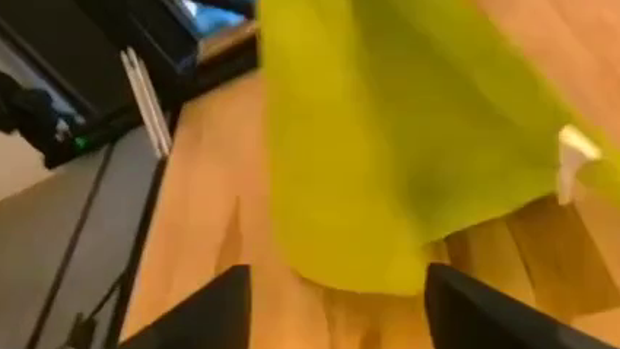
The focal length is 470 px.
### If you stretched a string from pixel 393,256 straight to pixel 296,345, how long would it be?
Approximately 10.4 cm.

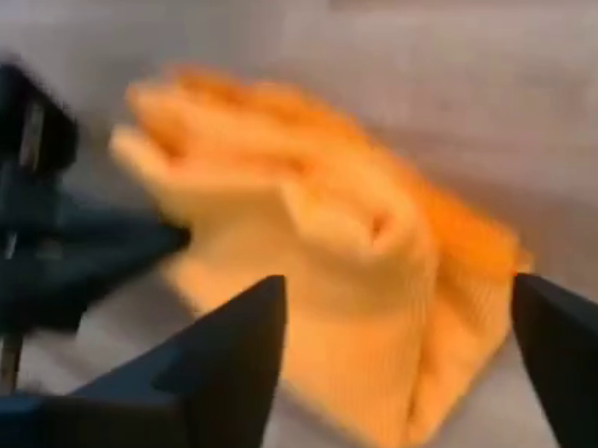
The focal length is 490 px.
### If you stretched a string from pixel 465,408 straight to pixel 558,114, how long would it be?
Approximately 10.7 cm.

